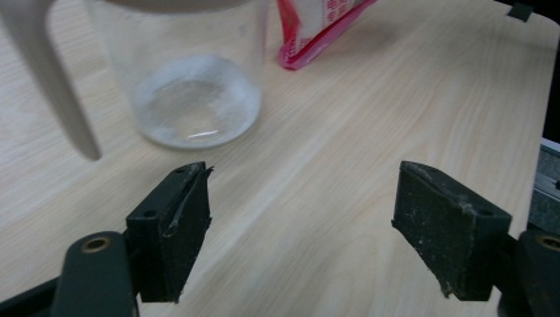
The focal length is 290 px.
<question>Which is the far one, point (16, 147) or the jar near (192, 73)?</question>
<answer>point (16, 147)</answer>
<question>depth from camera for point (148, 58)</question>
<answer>around 0.114 m</answer>
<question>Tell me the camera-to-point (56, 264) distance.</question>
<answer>around 0.112 m</answer>
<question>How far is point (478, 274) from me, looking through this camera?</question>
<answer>around 0.067 m</answer>
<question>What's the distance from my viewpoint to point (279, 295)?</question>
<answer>around 0.114 m</answer>
